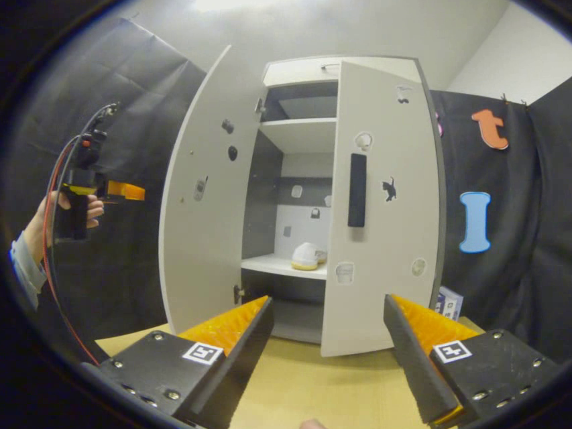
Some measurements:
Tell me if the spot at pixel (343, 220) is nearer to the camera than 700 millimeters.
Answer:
yes
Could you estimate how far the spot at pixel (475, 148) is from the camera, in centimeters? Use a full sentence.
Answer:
From the lens, the spot at pixel (475, 148) is about 67.8 centimeters away.
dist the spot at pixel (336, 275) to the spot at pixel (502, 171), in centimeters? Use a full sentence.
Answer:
The straight-line distance between the spot at pixel (336, 275) and the spot at pixel (502, 171) is 101.2 centimeters.
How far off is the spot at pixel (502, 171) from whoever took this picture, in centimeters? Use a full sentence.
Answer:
The z-distance from the camera to the spot at pixel (502, 171) is 60.4 centimeters.
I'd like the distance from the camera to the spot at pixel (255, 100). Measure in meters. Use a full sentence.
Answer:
The camera is separated from the spot at pixel (255, 100) by 0.530 meters.
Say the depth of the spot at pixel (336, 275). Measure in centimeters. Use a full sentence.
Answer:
Along the camera's viewing axis, the spot at pixel (336, 275) is 35.7 centimeters out.
